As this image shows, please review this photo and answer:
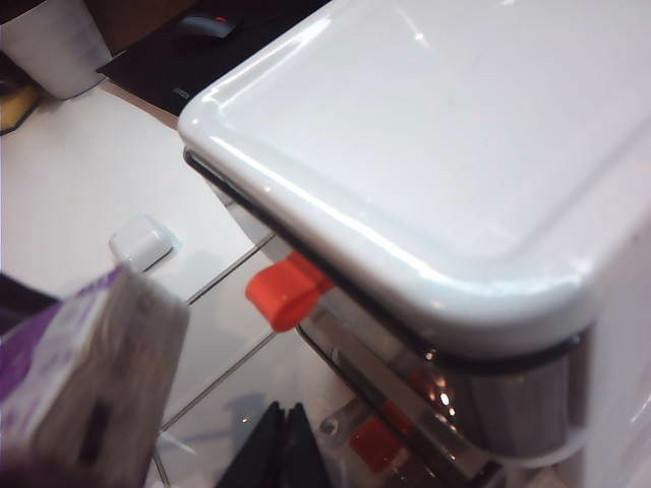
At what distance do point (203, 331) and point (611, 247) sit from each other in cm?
27.8

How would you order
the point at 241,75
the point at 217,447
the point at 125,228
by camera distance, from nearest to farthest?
the point at 241,75 < the point at 217,447 < the point at 125,228

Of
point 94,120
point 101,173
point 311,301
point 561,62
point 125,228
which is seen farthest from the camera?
point 94,120

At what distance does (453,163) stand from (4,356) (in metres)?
0.113

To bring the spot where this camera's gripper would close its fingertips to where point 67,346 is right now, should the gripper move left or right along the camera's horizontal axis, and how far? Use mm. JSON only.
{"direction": "left", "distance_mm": 50}

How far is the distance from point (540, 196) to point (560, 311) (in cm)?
2.0

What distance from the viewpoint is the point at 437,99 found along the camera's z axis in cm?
10.6

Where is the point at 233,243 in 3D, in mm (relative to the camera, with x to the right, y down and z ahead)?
(-76, 1, 360)

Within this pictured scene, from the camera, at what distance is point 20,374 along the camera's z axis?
0.345ft

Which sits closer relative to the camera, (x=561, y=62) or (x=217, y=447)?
(x=561, y=62)

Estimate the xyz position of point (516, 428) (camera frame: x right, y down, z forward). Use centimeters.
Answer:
(3.6, 3.6, 8.9)

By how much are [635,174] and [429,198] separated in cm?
3.2

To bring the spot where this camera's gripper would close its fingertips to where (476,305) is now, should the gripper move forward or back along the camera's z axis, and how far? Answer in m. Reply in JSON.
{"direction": "back", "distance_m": 0.029}

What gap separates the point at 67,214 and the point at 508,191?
52.1 centimetres

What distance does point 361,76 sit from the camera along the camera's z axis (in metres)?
0.126

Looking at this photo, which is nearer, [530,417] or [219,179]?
[530,417]

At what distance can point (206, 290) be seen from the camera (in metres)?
0.334

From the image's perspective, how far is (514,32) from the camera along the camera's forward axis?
0.113 meters

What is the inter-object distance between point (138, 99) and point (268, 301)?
0.636 m

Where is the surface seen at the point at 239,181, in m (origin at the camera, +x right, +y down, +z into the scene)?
(-0.023, -0.015, 0.116)

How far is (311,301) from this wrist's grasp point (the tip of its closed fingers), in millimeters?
34

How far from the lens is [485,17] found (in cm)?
12.3

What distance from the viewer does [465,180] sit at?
8.5 cm

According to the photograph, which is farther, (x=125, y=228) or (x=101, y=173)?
(x=101, y=173)

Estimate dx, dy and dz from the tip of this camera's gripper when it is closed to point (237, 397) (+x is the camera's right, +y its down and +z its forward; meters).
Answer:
(-0.044, 0.051, 0.167)

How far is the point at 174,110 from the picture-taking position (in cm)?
54.5

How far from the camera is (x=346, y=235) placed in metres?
0.086
